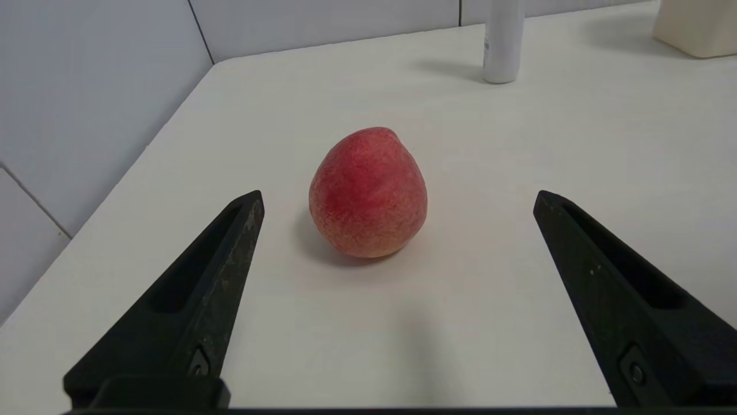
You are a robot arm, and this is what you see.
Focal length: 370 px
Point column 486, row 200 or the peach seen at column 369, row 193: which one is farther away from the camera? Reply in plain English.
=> The more distant is point column 486, row 200.
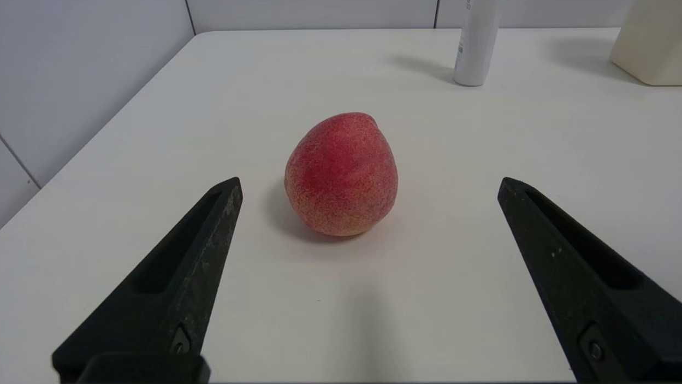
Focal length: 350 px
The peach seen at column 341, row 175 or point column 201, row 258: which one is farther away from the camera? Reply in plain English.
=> The more distant is the peach seen at column 341, row 175.
